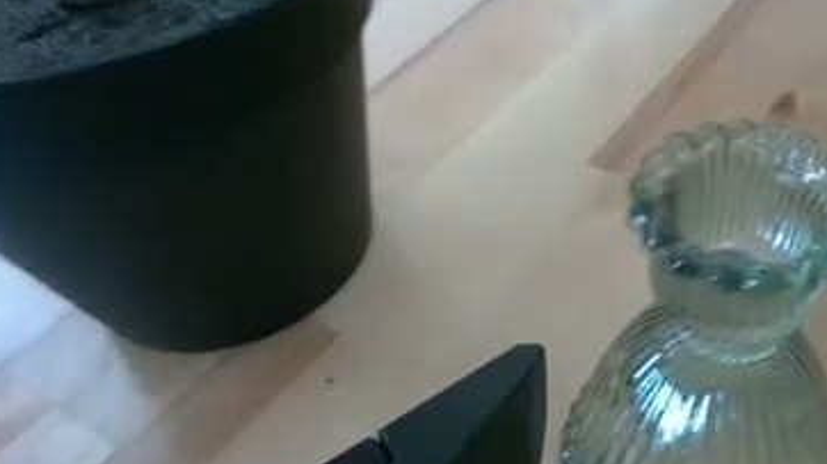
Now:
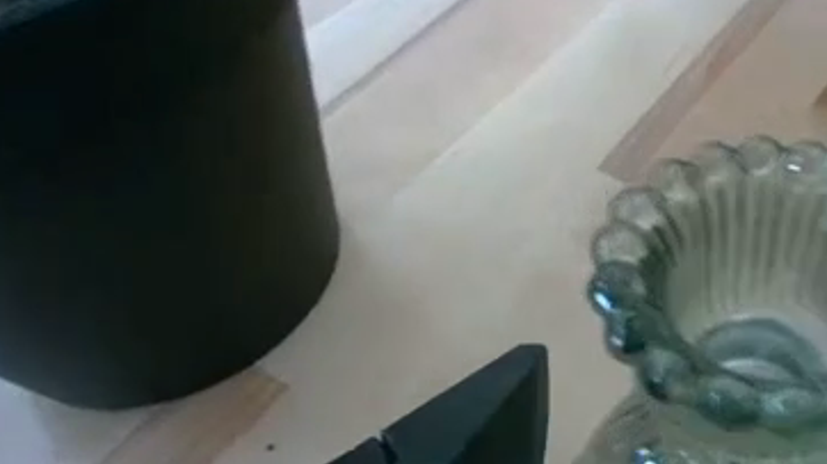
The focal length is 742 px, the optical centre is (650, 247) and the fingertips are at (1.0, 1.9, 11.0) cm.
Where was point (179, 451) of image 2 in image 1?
[246, 389]
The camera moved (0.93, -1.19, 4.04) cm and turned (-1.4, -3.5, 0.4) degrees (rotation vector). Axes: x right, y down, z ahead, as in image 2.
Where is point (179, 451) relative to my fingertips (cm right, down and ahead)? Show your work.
Match in image 1: (246, 389)
Lens distortion: small
Corrected for the turn = (246, 389) rotated by (1.4, 3.5, -0.4) degrees = (305, 369)
Parallax in x = 305 - 179 = 126 px
Pixels from centre = 305 - 650 = -345 px
Depth = (focal length * move right - pixels from centre * move ahead) / parallax = (742 * 0.93 - (-345) * 4.04) / 126 = (690.06 - (-1393.8)) / 126 = 2083.86 / 126 = 16.5 cm
Right of the camera = (x - centre x) * depth / focal length = (179 - 650) * 16.5 / 742 = -10.5 cm
Down from the camera = (y - centre y) * depth / focal length = (451 - 247) * 16.5 / 742 = 4.5 cm
From the fingertips = (right, down, depth) - fingertips = (-10.5, 4.5, 16.5) - (1.0, 1.9, 11.0) = (-11.5, 2.6, 5.5) cm
If I closed now, would that point be between the fingertips? no
